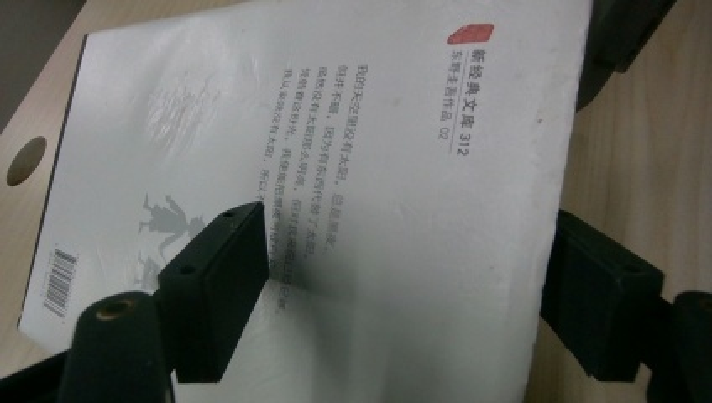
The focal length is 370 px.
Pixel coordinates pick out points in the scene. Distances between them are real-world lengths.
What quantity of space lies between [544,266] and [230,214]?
6.7cm

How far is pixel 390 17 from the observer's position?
99 millimetres

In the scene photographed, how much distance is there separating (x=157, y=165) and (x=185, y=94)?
0.026 m

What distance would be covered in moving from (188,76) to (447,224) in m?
0.105

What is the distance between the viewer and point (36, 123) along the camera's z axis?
343 mm

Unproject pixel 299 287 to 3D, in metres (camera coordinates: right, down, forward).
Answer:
(-0.014, 0.021, 0.087)

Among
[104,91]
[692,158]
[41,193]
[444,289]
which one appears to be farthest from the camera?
[41,193]

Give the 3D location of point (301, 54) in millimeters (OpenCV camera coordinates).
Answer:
(-16, -43, 107)

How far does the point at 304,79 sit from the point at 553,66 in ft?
0.204

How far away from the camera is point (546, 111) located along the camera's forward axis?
0.078 metres

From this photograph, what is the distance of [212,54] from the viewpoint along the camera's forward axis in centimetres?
12.1

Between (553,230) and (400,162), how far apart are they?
0.033 m

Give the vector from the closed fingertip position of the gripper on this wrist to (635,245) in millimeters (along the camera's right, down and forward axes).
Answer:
(82, 7, 5)

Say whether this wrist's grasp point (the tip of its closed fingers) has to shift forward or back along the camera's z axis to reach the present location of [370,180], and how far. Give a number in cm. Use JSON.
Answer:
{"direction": "back", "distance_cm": 3.1}

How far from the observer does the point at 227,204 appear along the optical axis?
102 millimetres

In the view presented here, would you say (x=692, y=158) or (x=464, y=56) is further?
(x=692, y=158)

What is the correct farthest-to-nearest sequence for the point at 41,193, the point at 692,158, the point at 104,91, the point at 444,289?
the point at 41,193, the point at 104,91, the point at 692,158, the point at 444,289

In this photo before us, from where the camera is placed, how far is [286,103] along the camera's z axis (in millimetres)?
97

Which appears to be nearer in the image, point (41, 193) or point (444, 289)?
point (444, 289)

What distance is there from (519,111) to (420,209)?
0.096 ft

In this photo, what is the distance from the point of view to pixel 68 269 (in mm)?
163

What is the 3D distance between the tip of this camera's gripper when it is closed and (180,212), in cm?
6.5

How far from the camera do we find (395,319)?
75mm

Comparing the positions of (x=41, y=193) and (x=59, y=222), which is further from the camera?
(x=41, y=193)

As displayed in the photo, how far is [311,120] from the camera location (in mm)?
103

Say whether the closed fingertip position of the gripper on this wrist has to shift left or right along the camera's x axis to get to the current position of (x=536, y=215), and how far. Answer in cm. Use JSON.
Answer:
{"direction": "right", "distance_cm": 2.4}

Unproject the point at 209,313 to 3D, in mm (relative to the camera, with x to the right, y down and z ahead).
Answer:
(-26, 19, 63)
